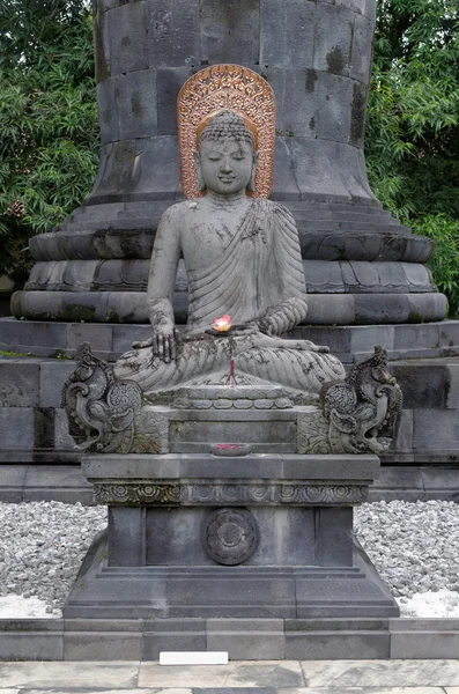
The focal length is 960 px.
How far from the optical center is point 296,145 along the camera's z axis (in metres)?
9.99

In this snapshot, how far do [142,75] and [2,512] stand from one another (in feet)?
15.8

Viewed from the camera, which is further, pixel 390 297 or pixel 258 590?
pixel 390 297

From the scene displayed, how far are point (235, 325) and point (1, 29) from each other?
11670 mm

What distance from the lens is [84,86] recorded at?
49.8 feet

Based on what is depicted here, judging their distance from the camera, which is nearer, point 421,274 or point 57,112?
point 421,274

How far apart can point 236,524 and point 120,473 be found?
77 centimetres

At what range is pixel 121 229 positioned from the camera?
945 centimetres

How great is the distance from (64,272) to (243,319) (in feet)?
13.4

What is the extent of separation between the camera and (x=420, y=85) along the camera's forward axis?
599 inches

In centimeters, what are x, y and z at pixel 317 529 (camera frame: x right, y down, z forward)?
(54, 111, 585)

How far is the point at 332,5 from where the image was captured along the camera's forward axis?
1001 cm

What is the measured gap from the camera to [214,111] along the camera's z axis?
657 centimetres

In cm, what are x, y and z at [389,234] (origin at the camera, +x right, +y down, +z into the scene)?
(164, -116, 987)

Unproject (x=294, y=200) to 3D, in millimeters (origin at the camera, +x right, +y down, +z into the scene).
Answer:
(661, -1494, 9781)

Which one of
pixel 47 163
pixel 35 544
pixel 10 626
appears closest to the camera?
pixel 10 626

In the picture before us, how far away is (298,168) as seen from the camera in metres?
9.94

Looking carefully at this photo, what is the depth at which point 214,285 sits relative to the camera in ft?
21.0

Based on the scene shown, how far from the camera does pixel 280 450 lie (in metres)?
5.84

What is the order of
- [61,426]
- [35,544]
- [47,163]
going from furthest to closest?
[47,163] → [61,426] → [35,544]

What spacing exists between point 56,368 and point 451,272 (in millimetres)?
8406

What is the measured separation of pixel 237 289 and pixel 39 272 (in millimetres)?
4618

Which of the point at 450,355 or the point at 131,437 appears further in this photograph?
the point at 450,355
